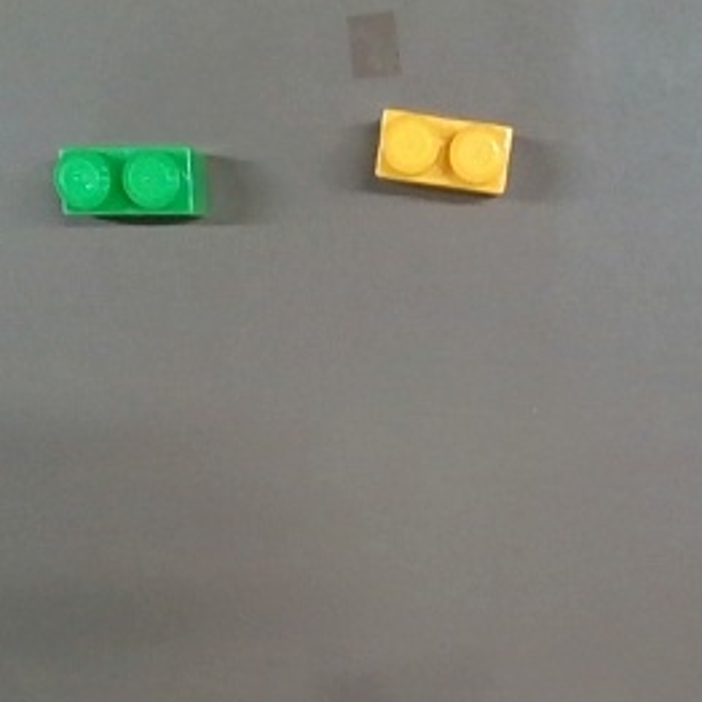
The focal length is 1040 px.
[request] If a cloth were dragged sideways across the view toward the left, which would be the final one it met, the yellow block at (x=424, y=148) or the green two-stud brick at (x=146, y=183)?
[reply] the green two-stud brick
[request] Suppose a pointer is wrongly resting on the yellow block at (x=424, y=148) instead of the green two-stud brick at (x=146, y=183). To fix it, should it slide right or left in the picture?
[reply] left
